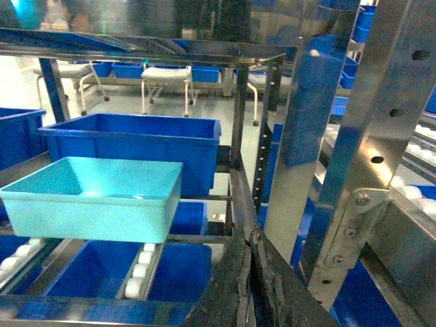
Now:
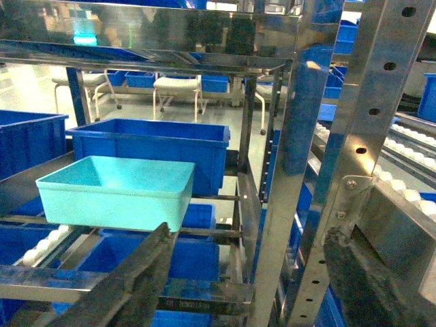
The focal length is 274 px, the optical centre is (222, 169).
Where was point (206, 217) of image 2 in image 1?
[197, 216]
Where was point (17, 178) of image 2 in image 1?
out of view
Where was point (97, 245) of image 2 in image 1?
[79, 251]
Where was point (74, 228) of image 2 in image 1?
[47, 241]
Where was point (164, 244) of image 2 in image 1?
on the gripper
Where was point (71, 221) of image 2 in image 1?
[43, 234]
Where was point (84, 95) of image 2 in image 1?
[61, 88]
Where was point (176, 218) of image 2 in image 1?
[161, 229]
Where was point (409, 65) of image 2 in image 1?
out of view
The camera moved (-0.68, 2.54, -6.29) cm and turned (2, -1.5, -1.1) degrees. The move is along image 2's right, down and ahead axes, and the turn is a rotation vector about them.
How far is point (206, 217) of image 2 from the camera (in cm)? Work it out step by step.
Match in image 1: (197, 216)
Lens distortion: small
With the camera's turn undone = (197, 216) rotated by (-2, 1.5, 1.1) degrees = (203, 225)
Disparity in y = 225 - 217 = 8 px, too small to triangulate
Estimated depth: about 125.5 cm
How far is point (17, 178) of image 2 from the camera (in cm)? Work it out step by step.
Match in image 1: out of view, so can't triangulate
Estimated depth: about 75.4 cm
